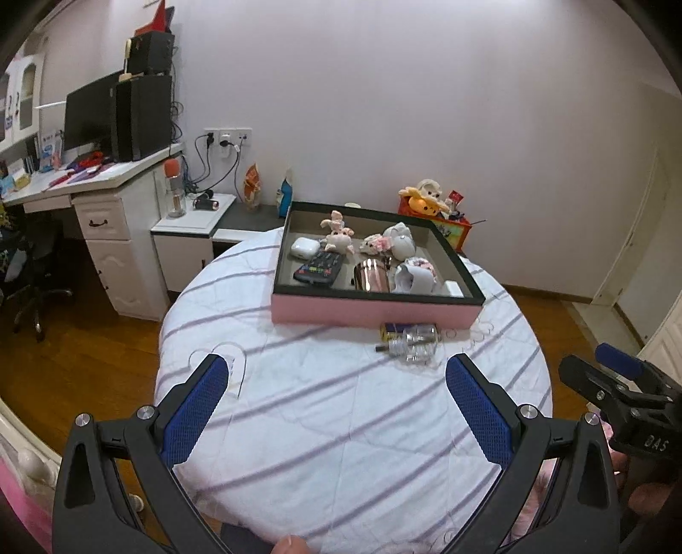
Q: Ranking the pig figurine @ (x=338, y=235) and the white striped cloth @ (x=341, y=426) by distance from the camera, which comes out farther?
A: the pig figurine
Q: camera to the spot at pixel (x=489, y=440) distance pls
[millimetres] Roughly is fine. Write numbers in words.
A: sixty-four millimetres
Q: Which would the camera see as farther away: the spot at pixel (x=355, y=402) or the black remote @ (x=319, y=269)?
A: the black remote @ (x=319, y=269)
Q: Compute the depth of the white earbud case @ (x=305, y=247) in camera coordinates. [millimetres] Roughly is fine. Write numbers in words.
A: four hundred six millimetres
